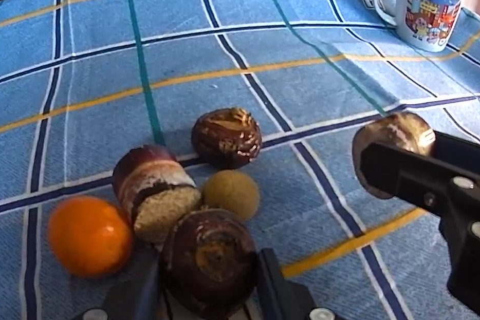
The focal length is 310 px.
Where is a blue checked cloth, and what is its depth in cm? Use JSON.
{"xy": [94, 73], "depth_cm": 24.3}
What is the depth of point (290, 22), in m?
0.302
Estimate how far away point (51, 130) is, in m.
0.195
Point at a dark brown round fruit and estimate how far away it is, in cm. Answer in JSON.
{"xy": [207, 261], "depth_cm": 11.0}
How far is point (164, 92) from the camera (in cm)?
21.8
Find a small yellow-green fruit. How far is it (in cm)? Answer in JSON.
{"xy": [232, 193], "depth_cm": 13.3}
